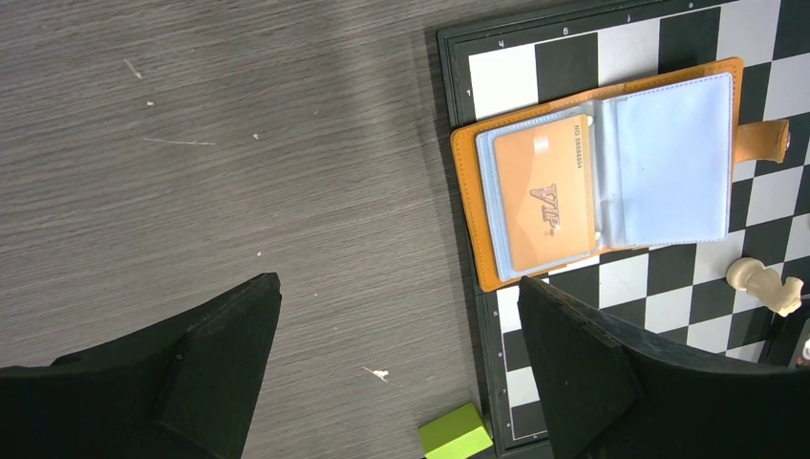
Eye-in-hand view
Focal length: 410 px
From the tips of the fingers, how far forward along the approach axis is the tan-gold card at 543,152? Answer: about 9.9 centimetres
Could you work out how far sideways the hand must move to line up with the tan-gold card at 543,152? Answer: right 8.1 centimetres
